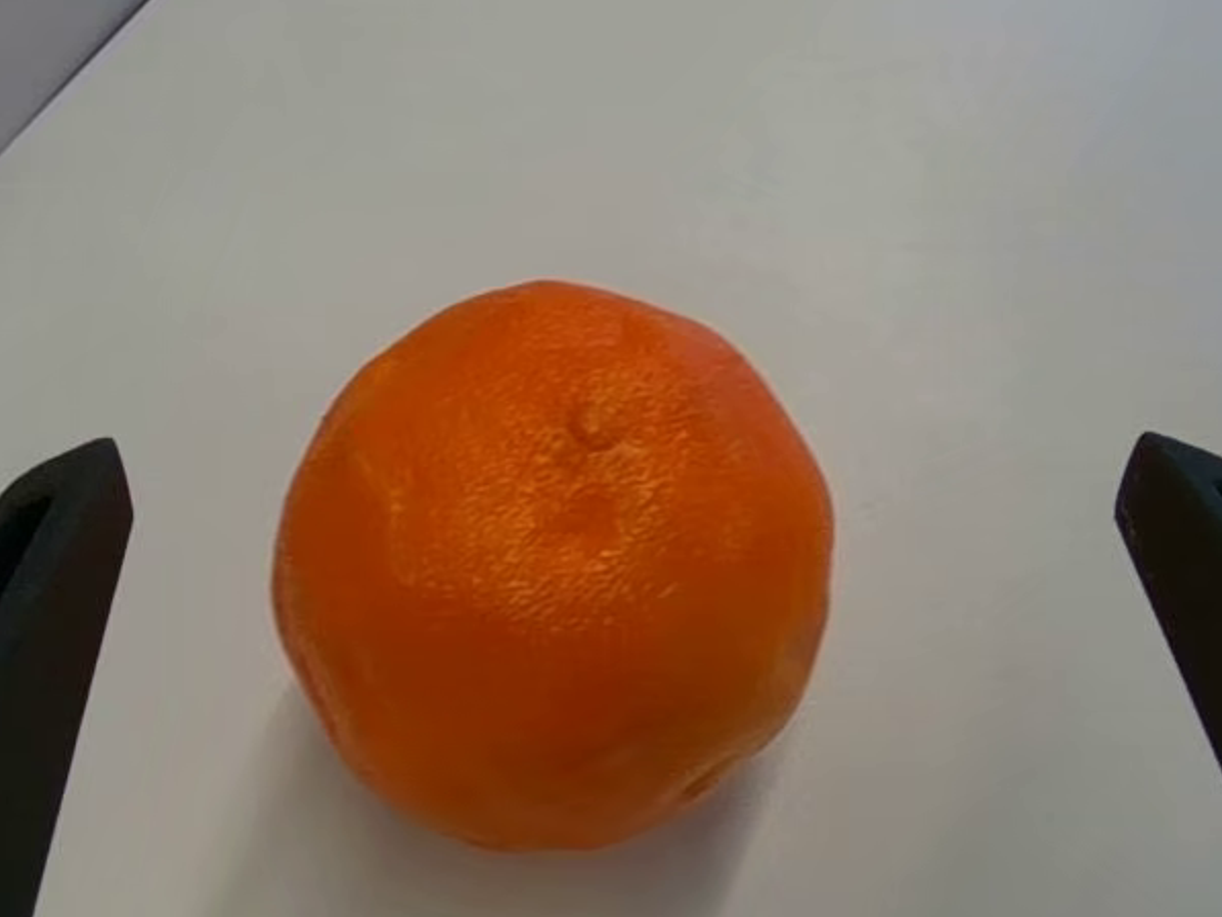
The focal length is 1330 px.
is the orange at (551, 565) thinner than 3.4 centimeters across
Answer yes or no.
no
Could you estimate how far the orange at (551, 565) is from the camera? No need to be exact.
15 centimeters
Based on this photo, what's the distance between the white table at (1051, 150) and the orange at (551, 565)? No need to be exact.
19 centimeters
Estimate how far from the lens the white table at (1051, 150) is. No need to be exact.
28 centimeters
